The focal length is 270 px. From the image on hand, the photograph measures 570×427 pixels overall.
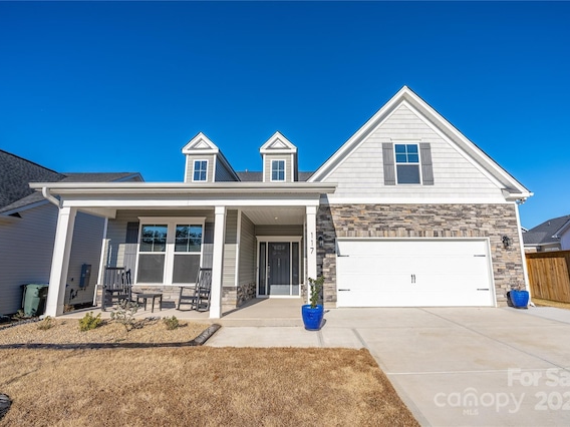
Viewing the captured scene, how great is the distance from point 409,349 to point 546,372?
63.8 inches

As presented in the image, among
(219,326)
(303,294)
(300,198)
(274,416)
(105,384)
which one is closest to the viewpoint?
(274,416)

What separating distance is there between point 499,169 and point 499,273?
329cm

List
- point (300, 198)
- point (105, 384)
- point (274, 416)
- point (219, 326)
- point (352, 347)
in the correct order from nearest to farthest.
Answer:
1. point (274, 416)
2. point (105, 384)
3. point (352, 347)
4. point (219, 326)
5. point (300, 198)

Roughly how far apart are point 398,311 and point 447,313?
1.23 metres

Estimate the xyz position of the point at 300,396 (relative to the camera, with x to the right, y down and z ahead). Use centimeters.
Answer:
(17, 192, 283)

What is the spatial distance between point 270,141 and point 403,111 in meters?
4.80

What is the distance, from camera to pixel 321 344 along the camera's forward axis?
4.64m

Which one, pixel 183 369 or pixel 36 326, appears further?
pixel 36 326

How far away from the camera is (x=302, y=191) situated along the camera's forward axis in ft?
23.0

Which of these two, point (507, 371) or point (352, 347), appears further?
point (352, 347)

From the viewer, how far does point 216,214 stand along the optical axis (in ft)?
23.5

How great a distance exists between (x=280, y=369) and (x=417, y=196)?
23.4 ft

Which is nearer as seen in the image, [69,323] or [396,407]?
[396,407]

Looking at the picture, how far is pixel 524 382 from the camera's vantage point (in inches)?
121

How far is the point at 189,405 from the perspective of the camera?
2659mm

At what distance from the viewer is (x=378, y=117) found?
29.6ft

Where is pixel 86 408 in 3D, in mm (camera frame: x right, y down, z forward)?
(-1899, 1874, 2626)

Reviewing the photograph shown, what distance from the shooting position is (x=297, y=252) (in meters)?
11.0

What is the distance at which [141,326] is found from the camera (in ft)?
19.2

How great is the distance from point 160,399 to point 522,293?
9.63m

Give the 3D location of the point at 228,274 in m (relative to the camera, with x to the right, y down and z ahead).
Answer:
(-1.80, 1.94, 8.63)

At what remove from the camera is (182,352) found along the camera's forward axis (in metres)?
4.19
